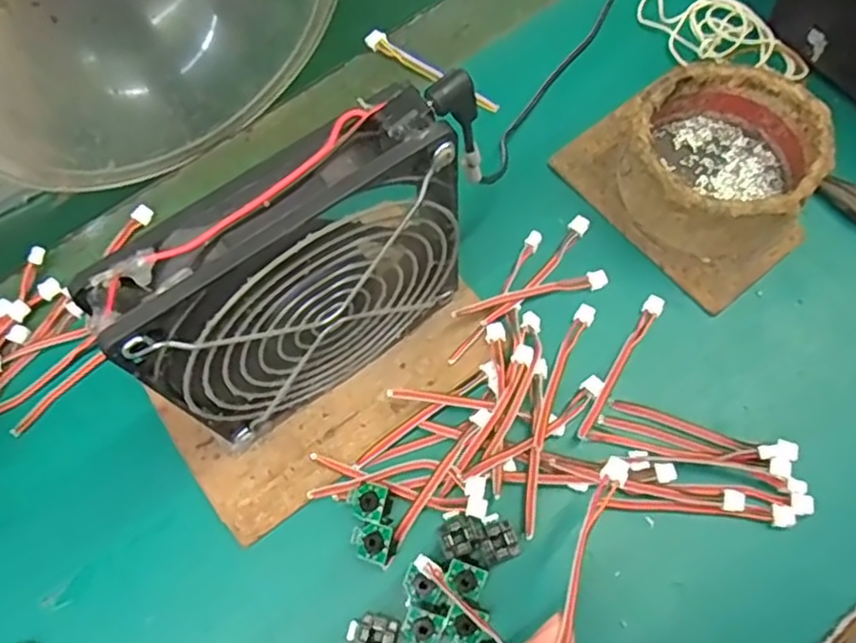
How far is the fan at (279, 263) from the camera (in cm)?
24.6
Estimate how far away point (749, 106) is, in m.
0.289
